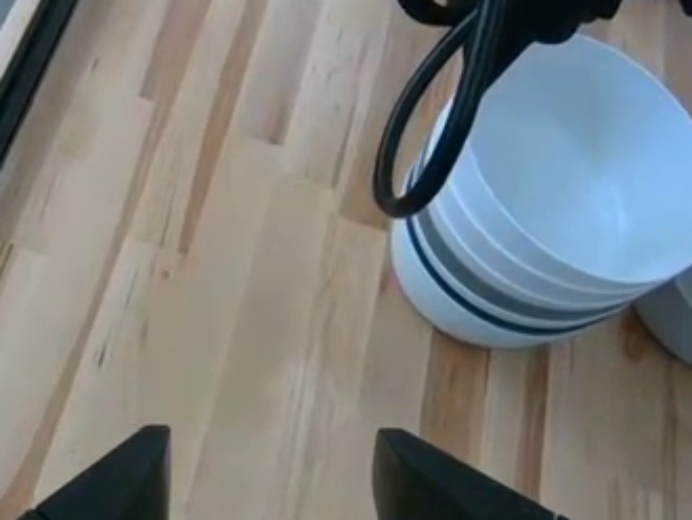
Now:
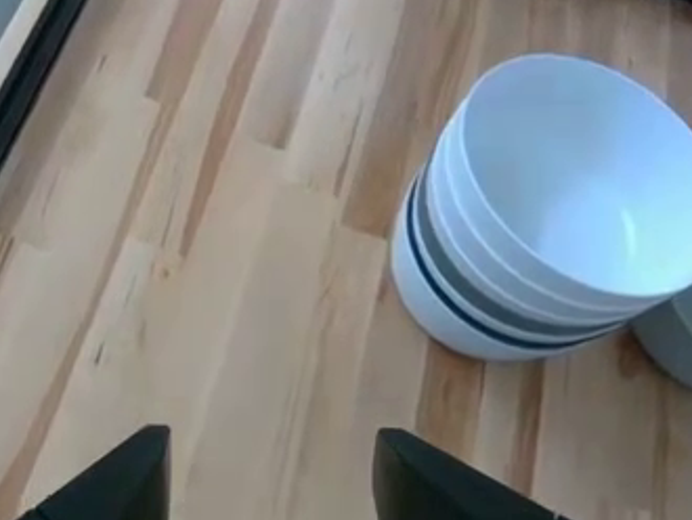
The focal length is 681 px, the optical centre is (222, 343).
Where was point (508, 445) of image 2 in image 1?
[516, 431]
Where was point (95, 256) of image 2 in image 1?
[94, 259]
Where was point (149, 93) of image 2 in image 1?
[143, 93]
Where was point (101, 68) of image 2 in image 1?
[94, 70]
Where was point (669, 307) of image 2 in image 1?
[673, 286]
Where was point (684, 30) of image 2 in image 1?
[679, 7]
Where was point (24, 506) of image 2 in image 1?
[27, 507]
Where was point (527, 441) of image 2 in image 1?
[535, 426]
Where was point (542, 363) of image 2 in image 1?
[547, 348]
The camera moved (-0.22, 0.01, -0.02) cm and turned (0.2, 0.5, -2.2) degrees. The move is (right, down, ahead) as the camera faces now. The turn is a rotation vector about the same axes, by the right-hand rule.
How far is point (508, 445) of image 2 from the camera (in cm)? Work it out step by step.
Match in image 1: (516, 431)
Lens distortion: small
Without the rotation = (516, 431) rotated by (-0.2, -0.5, 2.2) degrees = (505, 444)
Parallax in x = 505 - 508 = -3 px, too small to triangulate
Estimated depth ≈ 46.2 cm
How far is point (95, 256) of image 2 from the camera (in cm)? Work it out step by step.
Match in image 1: (94, 259)
Lens distortion: small
Without the rotation = (94, 259) rotated by (-0.2, -0.5, 2.2) degrees = (91, 256)
Parallax in x = 91 - 95 = -4 px, too small to triangulate
Estimated depth ≈ 45.8 cm
